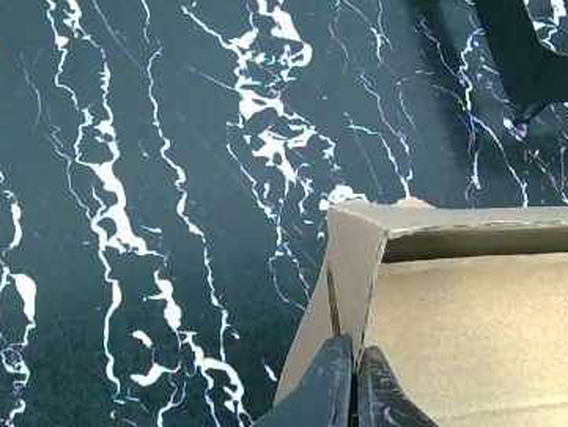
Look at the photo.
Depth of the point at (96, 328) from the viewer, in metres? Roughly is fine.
About 0.33 m.
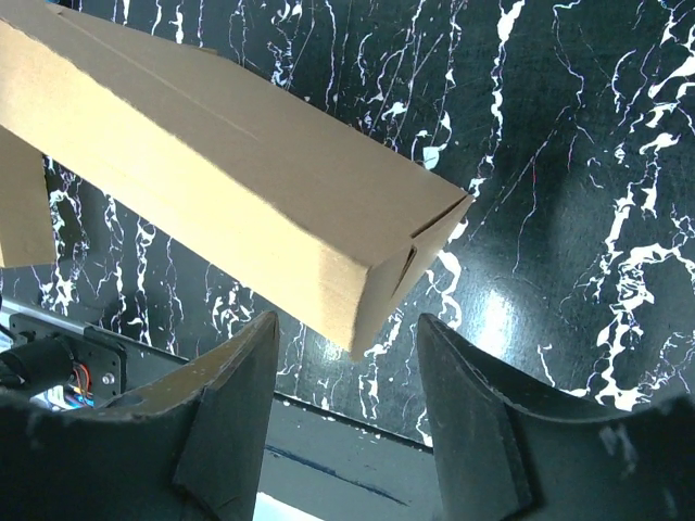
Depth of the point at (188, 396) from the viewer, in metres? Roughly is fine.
About 0.08 m.
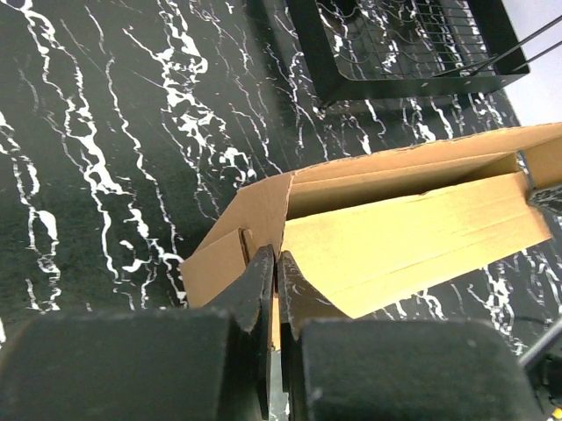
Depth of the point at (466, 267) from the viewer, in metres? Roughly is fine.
About 0.23 m.
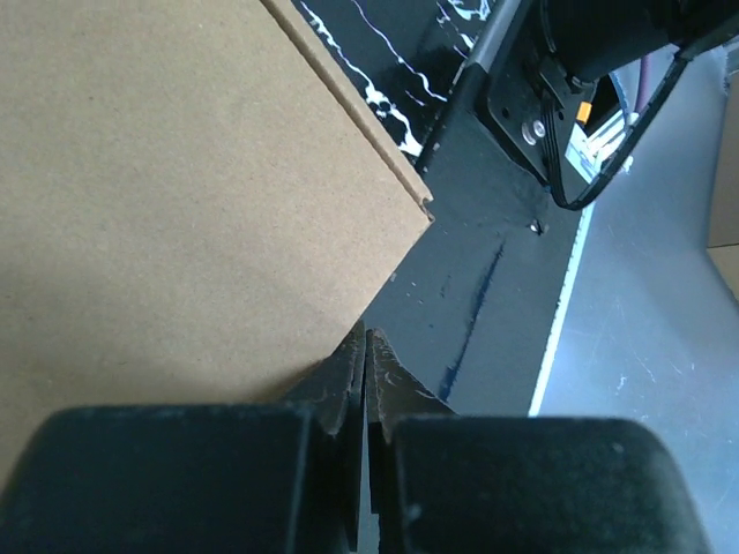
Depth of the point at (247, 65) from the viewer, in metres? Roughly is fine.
About 0.10 m.
